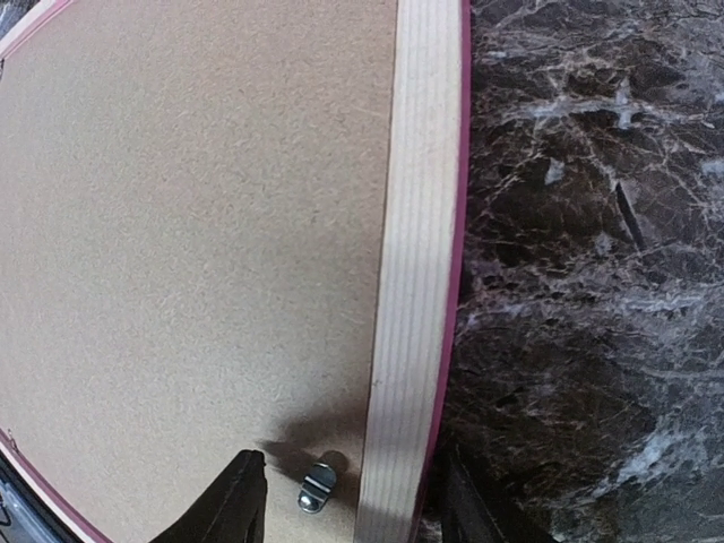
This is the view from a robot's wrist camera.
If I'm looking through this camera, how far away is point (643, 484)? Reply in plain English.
Roughly 7.5 cm from the viewpoint.
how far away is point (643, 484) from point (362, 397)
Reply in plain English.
Around 8.5 cm.
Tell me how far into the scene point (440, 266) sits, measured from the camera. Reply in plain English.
Roughly 8.9 cm.
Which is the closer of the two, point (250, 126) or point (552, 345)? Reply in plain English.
That would be point (552, 345).
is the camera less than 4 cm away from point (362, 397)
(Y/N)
N
